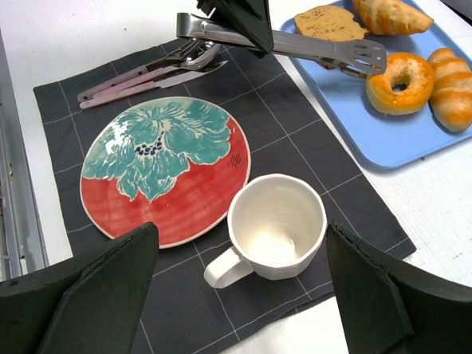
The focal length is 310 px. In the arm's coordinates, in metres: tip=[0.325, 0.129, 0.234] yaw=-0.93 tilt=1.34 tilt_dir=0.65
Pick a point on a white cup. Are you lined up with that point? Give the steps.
White cup: pixel (275, 227)
Where the gripper would land, going straight down: (259, 296)
Offset right in the image ≈ 0.019 m
Offset up in the image ≈ 0.068 m
Image right, in the arm's axes = (cos(yaw), sin(yaw)) = (cos(-0.93), sin(-0.93)) = (0.598, -0.802)
Image up, in the arm's axes = (-sin(yaw), cos(yaw)) = (0.802, 0.598)
Move = offset right · image right + offset up · image up = 0.019 · (0.598, -0.802) + 0.068 · (0.802, 0.598) = (0.066, 0.025) m
New position = tip + move = (0.325, 0.129) + (0.066, 0.025) = (0.391, 0.154) m
Distance to move = √(0.066² + 0.025²) = 0.071 m
Lined up (within 0.02 m)? 0.071 ≥ 0.02, so no
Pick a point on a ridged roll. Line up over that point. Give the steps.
Ridged roll: pixel (454, 88)
Where the gripper would land, going straight down: (259, 296)
Offset right in the image ≈ 0.253 m
Offset up in the image ≈ 0.250 m
Image right, in the arm's axes = (cos(yaw), sin(yaw)) = (cos(-0.93), sin(-0.93)) = (0.598, -0.802)
Image up, in the arm's axes = (-sin(yaw), cos(yaw)) = (0.802, 0.598)
Move = offset right · image right + offset up · image up = 0.253 · (0.598, -0.802) + 0.250 · (0.802, 0.598) = (0.352, -0.053) m
New position = tip + move = (0.325, 0.129) + (0.352, -0.053) = (0.677, 0.076) m
Distance to move = √(0.352² + (-0.053)²) = 0.356 m
Lined up before the move (within 0.02 m)? 0.356 ≥ 0.02, so no
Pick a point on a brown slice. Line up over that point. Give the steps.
Brown slice: pixel (332, 23)
Where the gripper would land, going straight down: (259, 296)
Offset right in the image ≈ 0.112 m
Offset up in the image ≈ 0.396 m
Image right, in the arm's axes = (cos(yaw), sin(yaw)) = (cos(-0.93), sin(-0.93)) = (0.598, -0.802)
Image up, in the arm's axes = (-sin(yaw), cos(yaw)) = (0.802, 0.598)
Move = offset right · image right + offset up · image up = 0.112 · (0.598, -0.802) + 0.396 · (0.802, 0.598) = (0.385, 0.147) m
New position = tip + move = (0.325, 0.129) + (0.385, 0.147) = (0.710, 0.276) m
Distance to move = √(0.385² + 0.147²) = 0.412 m
Lined up before the move (within 0.02 m)? 0.412 ≥ 0.02, so no
